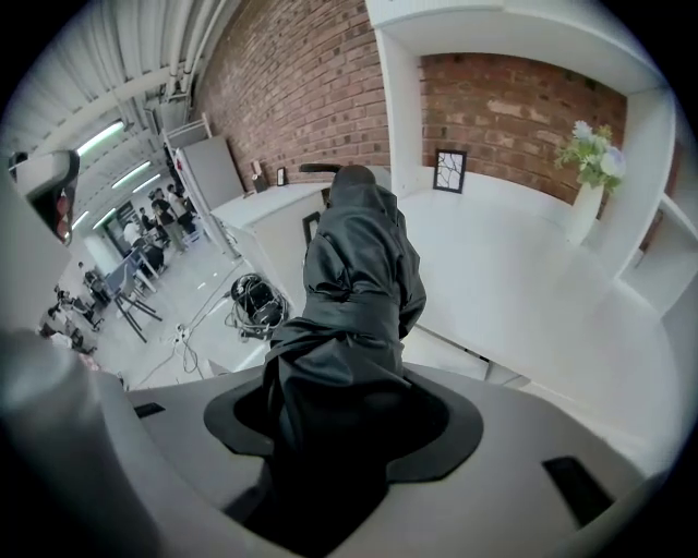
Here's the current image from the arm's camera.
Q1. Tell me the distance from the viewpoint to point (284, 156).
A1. Relative to the camera, point (284, 156) sits at a depth of 1035 mm.

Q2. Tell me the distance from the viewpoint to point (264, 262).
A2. Relative to the camera, point (264, 262) sits at a depth of 916 mm.

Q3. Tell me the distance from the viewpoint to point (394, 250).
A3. Relative to the camera, point (394, 250) sits at a depth of 89 mm.

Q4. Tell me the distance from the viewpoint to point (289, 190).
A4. Relative to the camera, point (289, 190) sits at a depth of 1006 mm.

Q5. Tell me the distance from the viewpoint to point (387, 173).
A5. Relative to the camera, point (387, 173) sits at a depth of 677 mm.

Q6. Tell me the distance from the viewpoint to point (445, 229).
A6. Relative to the camera, point (445, 229) sits at a depth of 325 mm.

